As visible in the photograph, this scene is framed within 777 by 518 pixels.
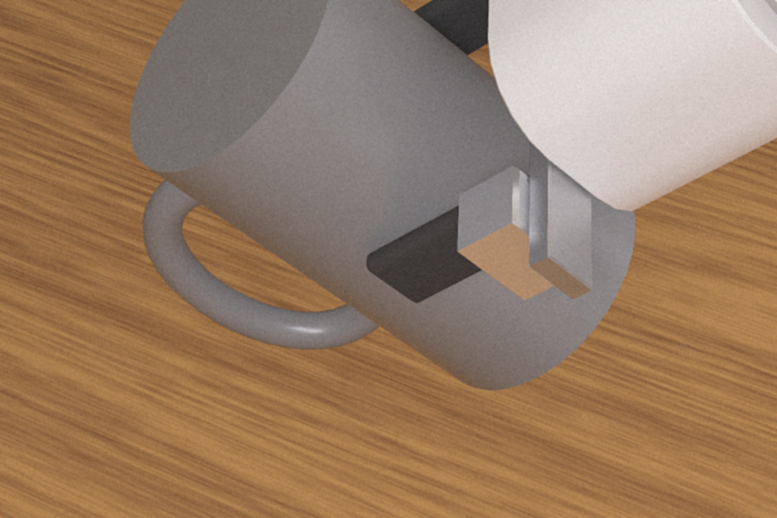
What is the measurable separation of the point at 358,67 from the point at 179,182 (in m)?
0.049

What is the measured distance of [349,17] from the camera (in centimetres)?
47.2

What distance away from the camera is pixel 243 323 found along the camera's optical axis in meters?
0.553

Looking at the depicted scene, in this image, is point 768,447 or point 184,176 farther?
point 768,447

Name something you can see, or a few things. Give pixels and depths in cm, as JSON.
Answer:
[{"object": "mug", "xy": [346, 177], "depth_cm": 47.8}]

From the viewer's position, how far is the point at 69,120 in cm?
113.2

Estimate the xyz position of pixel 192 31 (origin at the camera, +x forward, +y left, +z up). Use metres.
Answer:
(0.506, 0.046, 0.053)

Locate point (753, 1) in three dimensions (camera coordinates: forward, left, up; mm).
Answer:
(434, -73, 52)

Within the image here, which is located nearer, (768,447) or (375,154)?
(375,154)

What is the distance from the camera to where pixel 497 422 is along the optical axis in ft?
3.102

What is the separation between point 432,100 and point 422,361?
19.66 inches

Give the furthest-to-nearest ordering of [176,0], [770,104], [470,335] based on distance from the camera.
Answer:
[176,0] > [470,335] > [770,104]

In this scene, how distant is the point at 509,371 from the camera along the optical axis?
527 mm

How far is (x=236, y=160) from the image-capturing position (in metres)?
0.470

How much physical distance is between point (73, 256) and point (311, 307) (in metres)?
0.122

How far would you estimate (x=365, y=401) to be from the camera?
0.957 meters

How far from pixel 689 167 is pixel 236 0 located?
0.112m

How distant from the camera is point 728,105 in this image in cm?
44.6
